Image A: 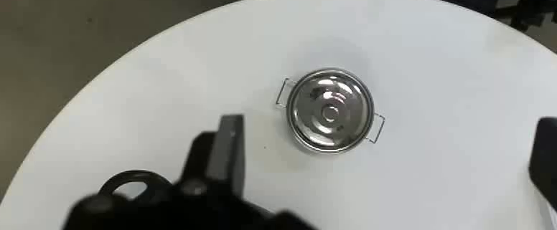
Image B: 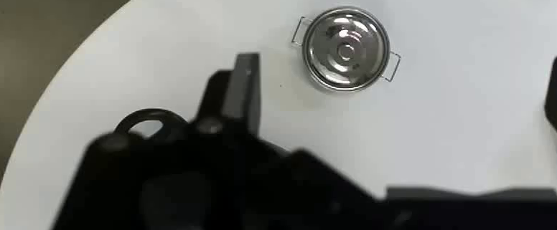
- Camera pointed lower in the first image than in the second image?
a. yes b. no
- b. no
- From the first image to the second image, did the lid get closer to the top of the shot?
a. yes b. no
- a. yes
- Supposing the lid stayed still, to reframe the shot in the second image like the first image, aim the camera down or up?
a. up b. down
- a. up
